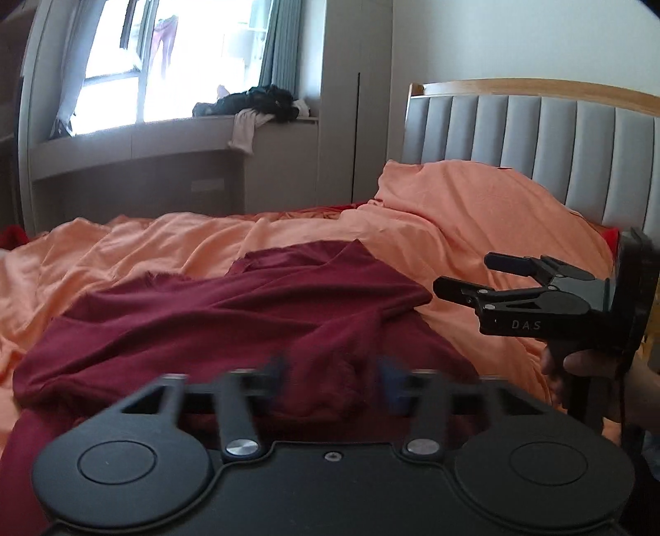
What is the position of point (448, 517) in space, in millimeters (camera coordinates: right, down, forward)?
(21, 43, 42)

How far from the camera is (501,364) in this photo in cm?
25.2

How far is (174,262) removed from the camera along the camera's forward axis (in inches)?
16.26

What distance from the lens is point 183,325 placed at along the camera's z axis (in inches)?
8.34

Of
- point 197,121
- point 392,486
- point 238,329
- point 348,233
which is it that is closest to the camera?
point 392,486

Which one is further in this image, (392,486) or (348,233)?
(348,233)

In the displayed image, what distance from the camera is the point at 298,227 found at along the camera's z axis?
522 mm

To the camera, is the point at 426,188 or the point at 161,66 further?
the point at 161,66

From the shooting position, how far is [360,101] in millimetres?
1831

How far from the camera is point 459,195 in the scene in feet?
2.15

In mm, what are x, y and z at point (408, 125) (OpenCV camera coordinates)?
(392, -848, 1455)

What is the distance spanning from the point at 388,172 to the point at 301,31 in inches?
70.59

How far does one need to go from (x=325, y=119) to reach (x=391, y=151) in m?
0.53

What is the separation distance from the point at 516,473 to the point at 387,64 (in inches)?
94.85

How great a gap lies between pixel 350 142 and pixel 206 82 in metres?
1.31

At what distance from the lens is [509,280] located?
16.53 inches

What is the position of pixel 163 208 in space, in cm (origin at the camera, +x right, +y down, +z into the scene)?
(-126.2, -55.4, 196.6)

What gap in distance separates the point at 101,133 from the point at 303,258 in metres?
1.71

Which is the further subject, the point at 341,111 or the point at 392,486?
the point at 341,111

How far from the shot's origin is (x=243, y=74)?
199.4cm

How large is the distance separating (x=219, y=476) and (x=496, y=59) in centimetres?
181.3

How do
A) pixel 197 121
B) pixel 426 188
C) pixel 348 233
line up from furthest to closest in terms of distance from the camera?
1. pixel 197 121
2. pixel 426 188
3. pixel 348 233

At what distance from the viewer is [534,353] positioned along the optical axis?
0.28 meters
